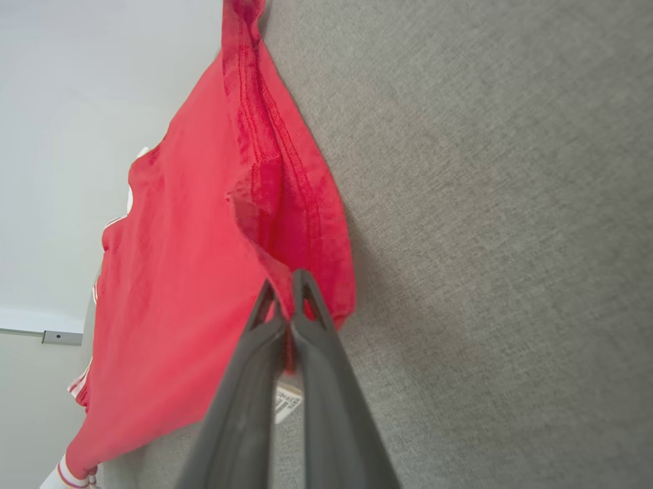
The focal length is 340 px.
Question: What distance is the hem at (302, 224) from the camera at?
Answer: Along the camera's viewing axis, the hem at (302, 224) is 0.147 m out.

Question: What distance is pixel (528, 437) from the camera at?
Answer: Along the camera's viewing axis, pixel (528, 437) is 0.089 m out.

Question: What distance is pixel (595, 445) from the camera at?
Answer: Along the camera's viewing axis, pixel (595, 445) is 0.081 m out.

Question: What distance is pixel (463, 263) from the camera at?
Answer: Along the camera's viewing axis, pixel (463, 263) is 0.106 m out.

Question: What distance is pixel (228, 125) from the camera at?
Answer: Along the camera's viewing axis, pixel (228, 125) is 0.198 m out.

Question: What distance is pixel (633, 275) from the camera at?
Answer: Along the camera's viewing axis, pixel (633, 275) is 0.080 m out.

